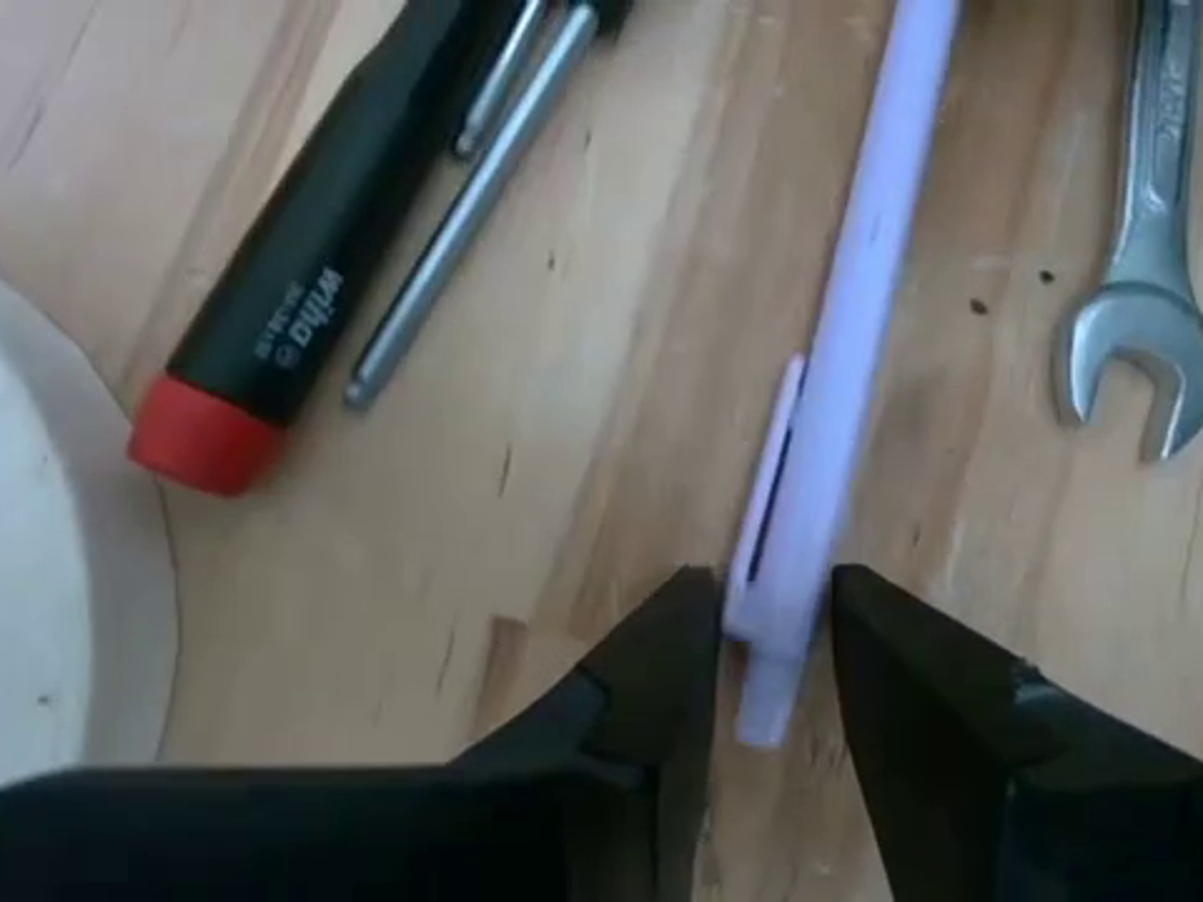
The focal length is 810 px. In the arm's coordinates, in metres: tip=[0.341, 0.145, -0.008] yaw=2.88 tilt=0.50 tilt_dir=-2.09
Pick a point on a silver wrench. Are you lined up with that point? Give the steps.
Silver wrench: at (1136, 324)
Going straight down, the gripper lands at: (770, 591)
Offset right in the image ≈ 0.056 m
Offset up in the image ≈ 0.040 m
Image right, in the arm's axes = (cos(yaw), sin(yaw)) = (cos(2.88), sin(2.88)) = (-0.966, 0.259)
Image up, in the arm's axes = (-sin(yaw), cos(yaw)) = (-0.259, -0.966)
Move = offset right × image right + offset up × image up = 0.056 × (-0.966, 0.259) + 0.040 × (-0.259, -0.966) = (-0.064, -0.024) m
Target = tip + move = (0.341, 0.145) + (-0.064, -0.024) = (0.277, 0.121) m
Distance to move = √((-0.064)² + (-0.024)²) = 0.068 m
Lined up (within 0.02 m)? 0.068 ≥ 0.02, so no
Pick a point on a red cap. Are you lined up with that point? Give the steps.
Red cap: at (201, 442)
Going straight down, the gripper lands at: (770, 591)
Offset right in the image ≈ -0.066 m
Offset up in the image ≈ 0.016 m
Image right, in the arm's axes = (cos(yaw), sin(yaw)) = (cos(2.88), sin(2.88)) = (-0.966, 0.259)
Image up, in the arm's axes = (-sin(yaw), cos(yaw)) = (-0.259, -0.966)
Move = offset right × image right + offset up × image up = -0.066 × (-0.966, 0.259) + 0.016 × (-0.259, -0.966) = (0.060, -0.033) m
Target = tip + move = (0.341, 0.145) + (0.060, -0.033) = (0.401, 0.112) m
Distance to move = √(0.060² + (-0.033)²) = 0.068 m
Lined up (within 0.02 m)? 0.068 ≥ 0.02, so no
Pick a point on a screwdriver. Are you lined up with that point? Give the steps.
Screwdriver: at (224, 399)
Going straight down, the gripper lands at: (770, 591)
Offset right in the image ≈ -0.065 m
Offset up in the image ≈ 0.021 m
Image right, in the arm's axes = (cos(yaw), sin(yaw)) = (cos(2.88), sin(2.88)) = (-0.966, 0.259)
Image up, in the arm's axes = (-sin(yaw), cos(yaw)) = (-0.259, -0.966)
Move = offset right × image right + offset up × image up = -0.065 × (-0.966, 0.259) + 0.021 × (-0.259, -0.966) = (0.057, -0.037) m
Target = tip + move = (0.341, 0.145) + (0.057, -0.037) = (0.398, 0.108) m
Distance to move = √(0.057² + (-0.037)²) = 0.068 m
Lined up (within 0.02 m)? 0.068 ≥ 0.02, so no
